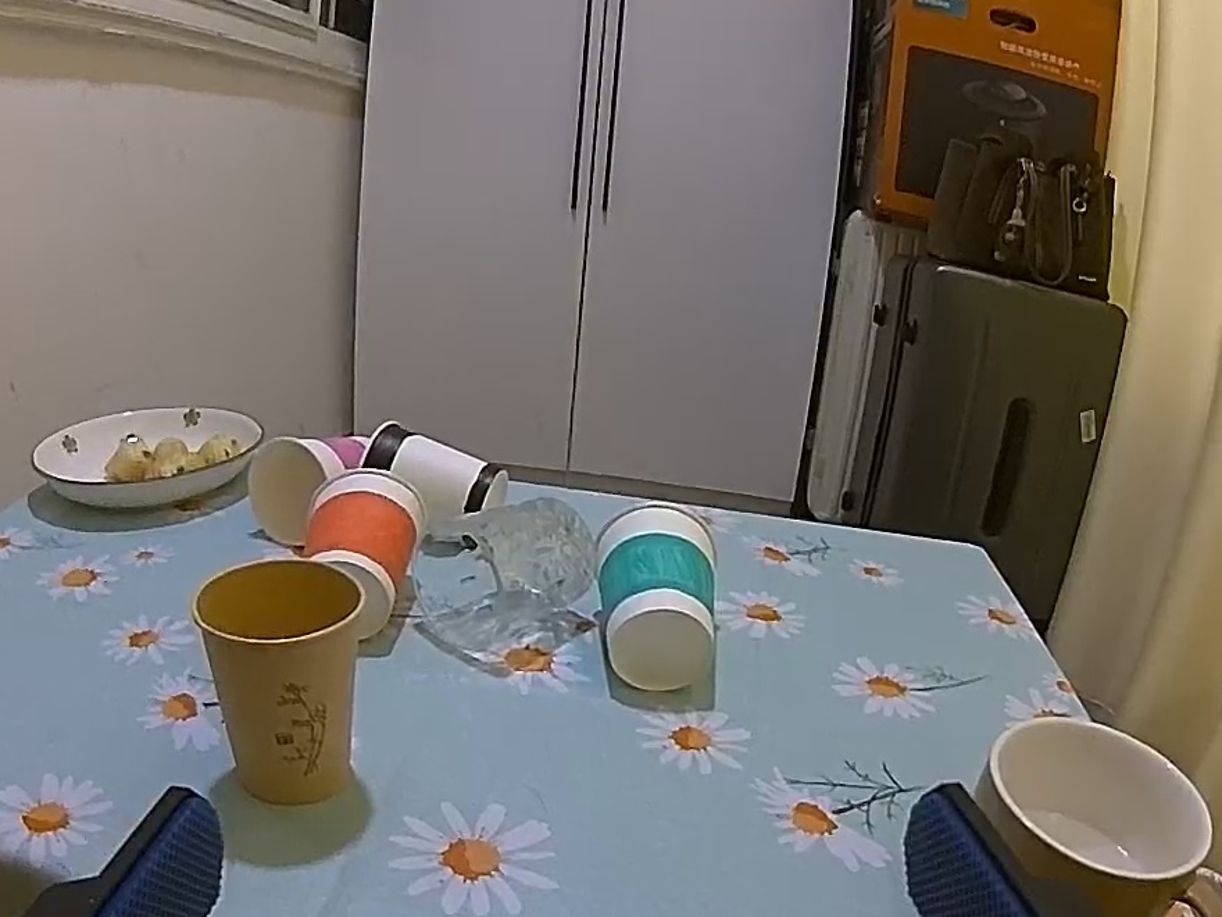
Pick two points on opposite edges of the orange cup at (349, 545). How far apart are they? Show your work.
Actual size ≈ 6.2 cm
Edges: (307, 529), (407, 568)
Apparent size = √((407 - 307)² + (568 - 529)²) = 107 px
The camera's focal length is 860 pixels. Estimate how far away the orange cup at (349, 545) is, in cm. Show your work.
Distance from the camera = focal length · actual size / apparent size = 860 · 6.2 / 107 = 49.8 cm
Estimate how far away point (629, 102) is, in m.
1.559
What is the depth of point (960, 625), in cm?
54.0
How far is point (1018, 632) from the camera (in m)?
0.533
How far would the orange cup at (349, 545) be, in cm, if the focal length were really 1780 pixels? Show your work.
Distance from the camera = focal length · actual size / apparent size = 1780 · 6.2 / 107 = 103.1 cm
